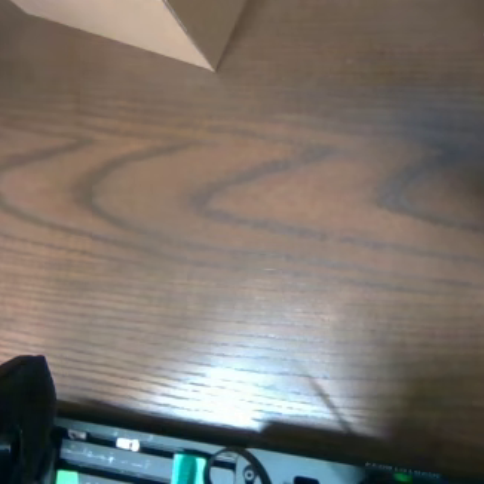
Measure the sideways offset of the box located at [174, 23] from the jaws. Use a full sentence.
The lateral offset of the box from the gripper fingertips is 0.068 metres left.
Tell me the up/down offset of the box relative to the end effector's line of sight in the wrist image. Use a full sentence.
In the tool frame, the box's up/down displacement from the approach line is 0.055 metres up.
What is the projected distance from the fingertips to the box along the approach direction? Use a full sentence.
In the gripper's forward direction, the gap from the tips to the box measures 0.261 metres.
